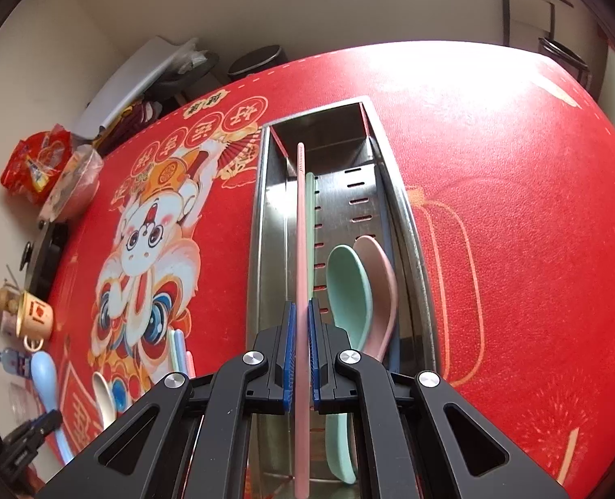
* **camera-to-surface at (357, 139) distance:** 21 centimeters.
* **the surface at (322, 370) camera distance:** 8 centimeters.
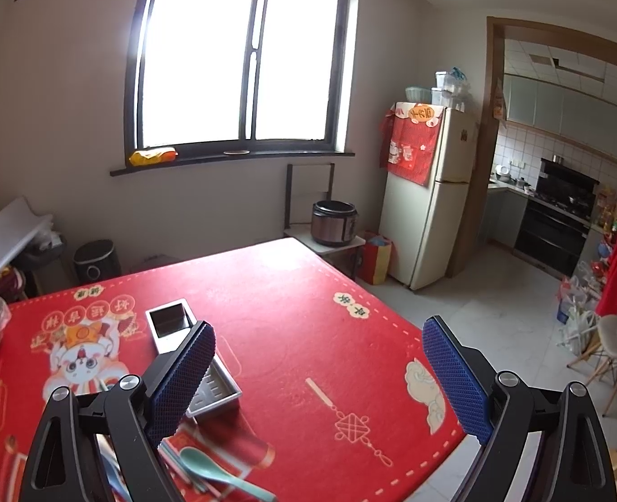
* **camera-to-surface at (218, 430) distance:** 35 centimeters.
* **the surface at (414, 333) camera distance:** 58 centimeters.
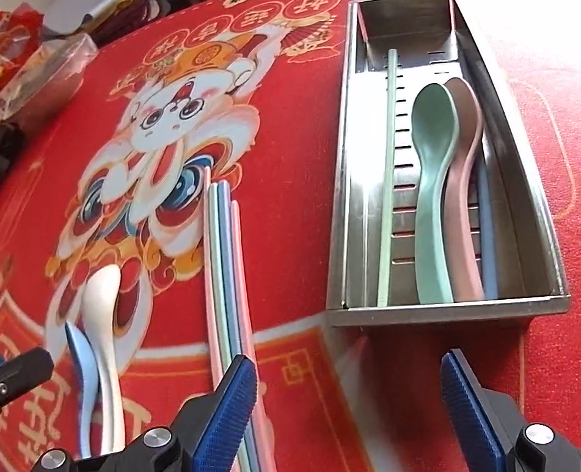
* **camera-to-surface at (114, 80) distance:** 48 centimeters.
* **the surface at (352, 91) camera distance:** 21 centimeters.
